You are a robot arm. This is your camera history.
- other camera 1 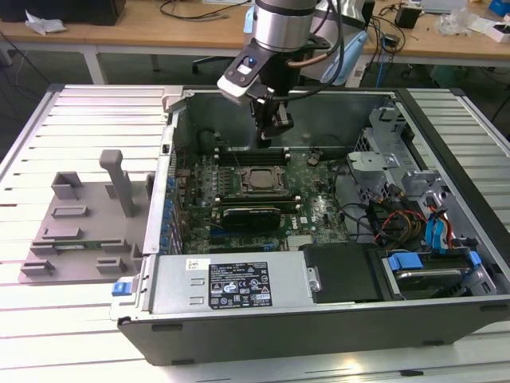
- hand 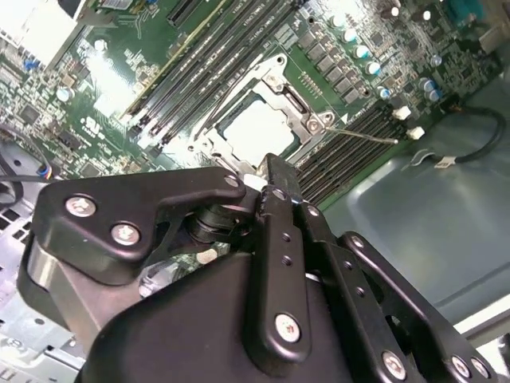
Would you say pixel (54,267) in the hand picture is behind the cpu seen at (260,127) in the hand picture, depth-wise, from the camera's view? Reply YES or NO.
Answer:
NO
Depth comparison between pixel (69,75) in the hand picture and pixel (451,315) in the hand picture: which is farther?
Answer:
Pixel (69,75) in the hand picture
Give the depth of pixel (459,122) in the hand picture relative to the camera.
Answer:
Approximately 23.3 cm
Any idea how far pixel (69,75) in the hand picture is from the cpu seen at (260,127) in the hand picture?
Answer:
Approximately 14.1 cm
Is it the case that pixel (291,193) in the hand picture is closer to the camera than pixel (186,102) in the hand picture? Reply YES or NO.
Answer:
YES
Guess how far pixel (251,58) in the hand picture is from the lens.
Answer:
Approximately 22.4 cm
